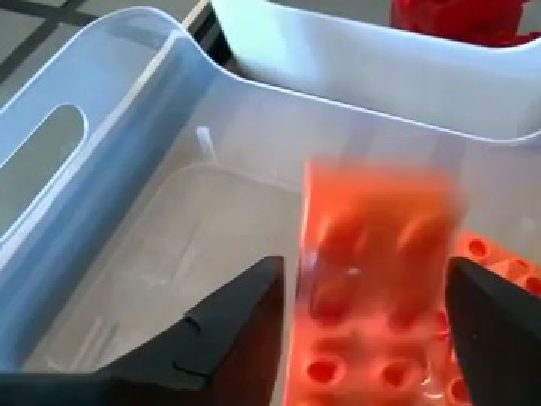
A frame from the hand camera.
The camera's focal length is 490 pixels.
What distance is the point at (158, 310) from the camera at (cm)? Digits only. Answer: 20.2
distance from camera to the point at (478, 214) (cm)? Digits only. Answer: 20.3
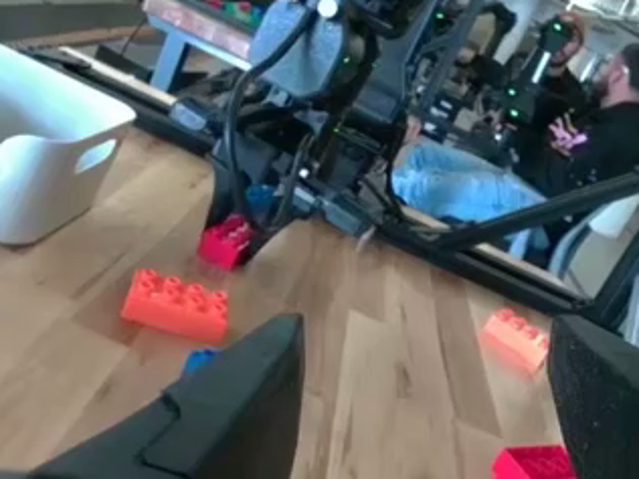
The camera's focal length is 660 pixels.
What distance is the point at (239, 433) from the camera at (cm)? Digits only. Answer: 6.9
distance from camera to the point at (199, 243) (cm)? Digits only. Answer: 55.8
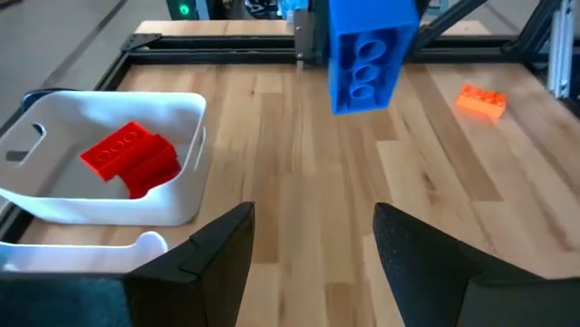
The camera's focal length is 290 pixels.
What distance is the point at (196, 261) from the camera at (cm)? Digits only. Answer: 6.3
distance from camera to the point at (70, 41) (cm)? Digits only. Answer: 237.9
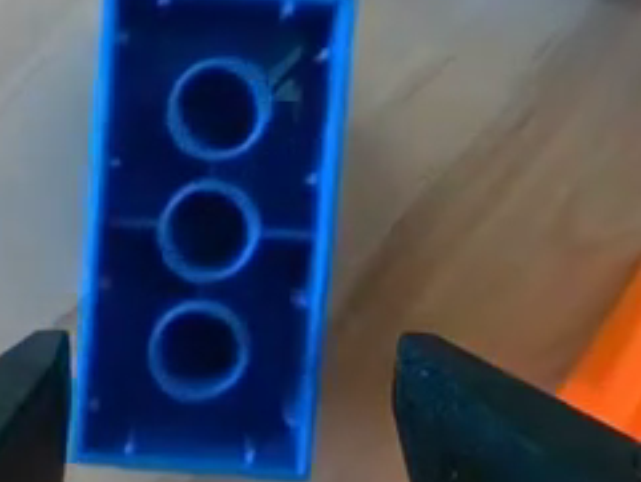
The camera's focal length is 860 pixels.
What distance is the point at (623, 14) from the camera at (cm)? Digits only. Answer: 14.1
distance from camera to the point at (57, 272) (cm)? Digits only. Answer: 12.9
